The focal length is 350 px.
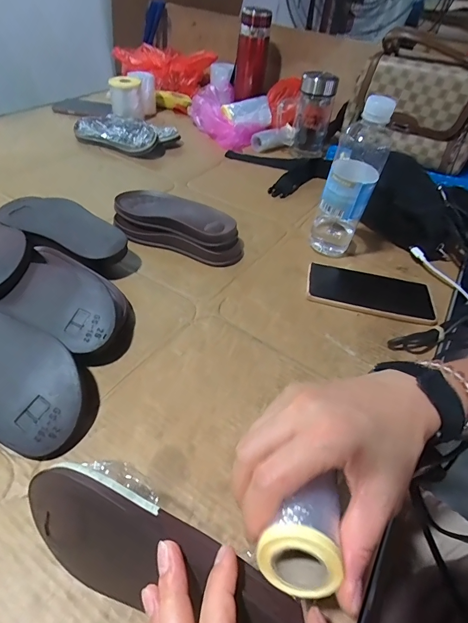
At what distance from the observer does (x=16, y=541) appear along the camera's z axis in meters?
0.245

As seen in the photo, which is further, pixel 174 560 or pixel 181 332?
pixel 181 332

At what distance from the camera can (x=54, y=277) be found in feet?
1.224

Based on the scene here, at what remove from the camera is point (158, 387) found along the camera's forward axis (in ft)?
1.126

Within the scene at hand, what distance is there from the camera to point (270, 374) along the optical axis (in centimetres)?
36.8

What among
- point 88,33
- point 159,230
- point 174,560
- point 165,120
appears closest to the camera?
point 174,560

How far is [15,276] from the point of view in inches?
14.80

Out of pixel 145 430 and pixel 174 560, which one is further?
pixel 145 430

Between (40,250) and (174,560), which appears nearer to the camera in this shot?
(174,560)

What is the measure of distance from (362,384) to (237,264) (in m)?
0.297

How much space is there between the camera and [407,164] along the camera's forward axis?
0.569m

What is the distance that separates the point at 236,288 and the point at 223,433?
206 mm

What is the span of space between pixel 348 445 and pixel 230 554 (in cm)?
8.5

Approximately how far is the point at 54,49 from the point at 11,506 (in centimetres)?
208.8

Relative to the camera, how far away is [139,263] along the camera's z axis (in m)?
0.482

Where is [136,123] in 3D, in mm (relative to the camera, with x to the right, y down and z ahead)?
(-208, -403, 751)

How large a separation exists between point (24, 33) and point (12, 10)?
8.1cm

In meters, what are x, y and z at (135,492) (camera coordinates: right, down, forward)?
(-0.058, 0.106, 0.205)

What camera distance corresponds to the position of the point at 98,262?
43.3 cm

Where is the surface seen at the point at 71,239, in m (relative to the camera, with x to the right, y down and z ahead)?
(-0.203, -0.090, 0.435)

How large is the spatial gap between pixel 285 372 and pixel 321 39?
76.9cm

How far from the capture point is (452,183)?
2.273 ft

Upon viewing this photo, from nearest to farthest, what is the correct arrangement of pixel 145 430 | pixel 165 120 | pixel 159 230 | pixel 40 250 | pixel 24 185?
pixel 145 430 → pixel 40 250 → pixel 159 230 → pixel 24 185 → pixel 165 120
